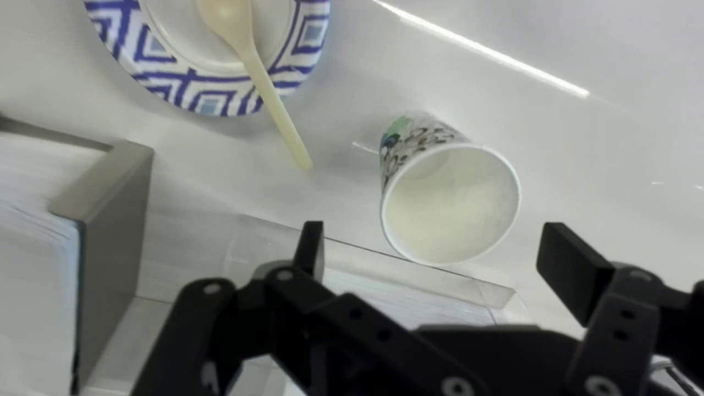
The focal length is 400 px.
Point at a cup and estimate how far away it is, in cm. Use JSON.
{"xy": [451, 186], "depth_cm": 30.9}
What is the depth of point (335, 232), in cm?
38.5
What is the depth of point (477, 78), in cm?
32.2
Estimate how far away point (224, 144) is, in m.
0.335
